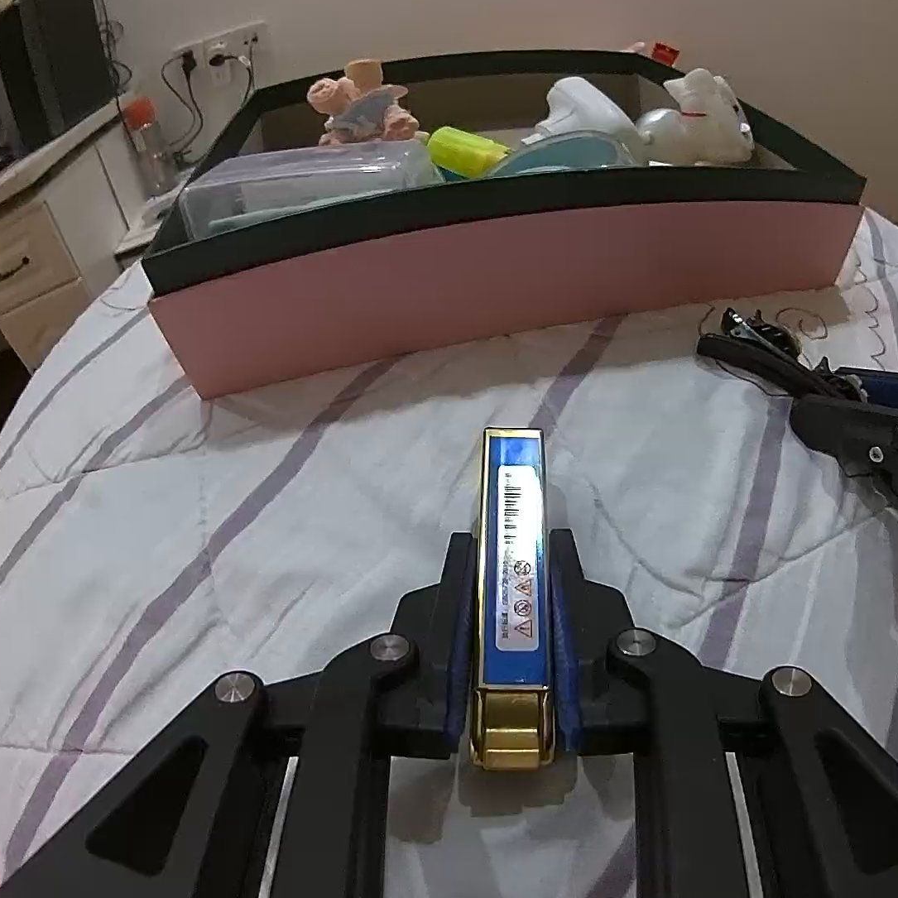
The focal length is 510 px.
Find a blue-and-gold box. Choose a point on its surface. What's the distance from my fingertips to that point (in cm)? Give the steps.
Where the fingertips would meet: pixel (503, 550), depth ≈ 13.1 cm
Blue-and-gold box: pixel (514, 576), depth ≈ 10.5 cm
Forward = object depth - fingertip depth = 10.5 - 13.1 = -2.6 cm
Right of the fingertips ≈ 0.2 cm
Down from the fingertips ≈ -0.1 cm
Distance = √(forward² + right² + down²) = √((-2.6)² + 0.2² + (-0.1)²) = 2.6 cm
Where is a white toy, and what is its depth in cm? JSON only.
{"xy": [700, 112], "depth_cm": 20.6}
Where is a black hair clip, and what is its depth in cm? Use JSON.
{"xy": [758, 352], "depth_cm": 16.1}
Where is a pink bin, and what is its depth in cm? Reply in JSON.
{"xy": [518, 286], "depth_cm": 16.6}
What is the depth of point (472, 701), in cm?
9.1
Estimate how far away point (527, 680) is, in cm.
9.2
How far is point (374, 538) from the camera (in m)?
0.127
